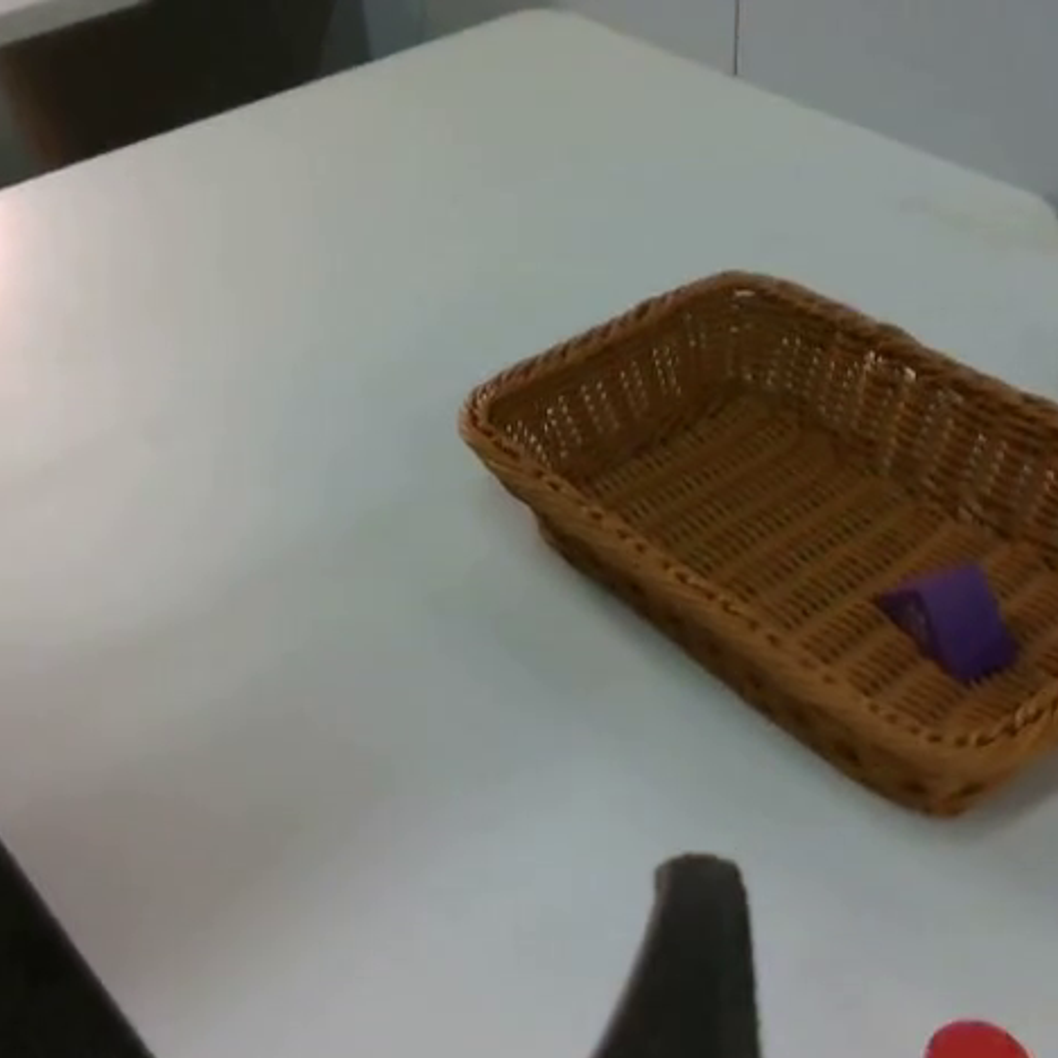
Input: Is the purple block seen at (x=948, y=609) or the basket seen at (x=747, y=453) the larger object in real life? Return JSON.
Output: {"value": "basket"}
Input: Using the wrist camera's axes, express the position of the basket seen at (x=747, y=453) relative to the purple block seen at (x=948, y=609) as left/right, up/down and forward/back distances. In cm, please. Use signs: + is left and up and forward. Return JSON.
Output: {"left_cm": 6.6, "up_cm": 7.4, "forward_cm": 12.5}
